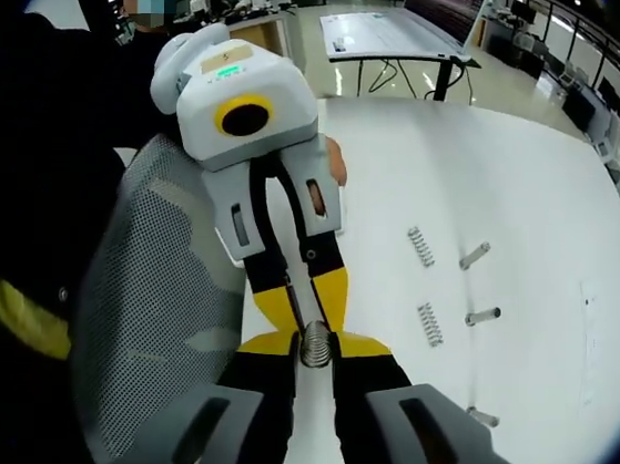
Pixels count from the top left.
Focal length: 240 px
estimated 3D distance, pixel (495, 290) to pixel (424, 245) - 123 mm
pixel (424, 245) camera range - 272 mm
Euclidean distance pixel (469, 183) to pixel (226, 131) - 364 mm
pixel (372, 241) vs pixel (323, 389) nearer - pixel (323, 389)
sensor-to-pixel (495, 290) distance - 230 mm
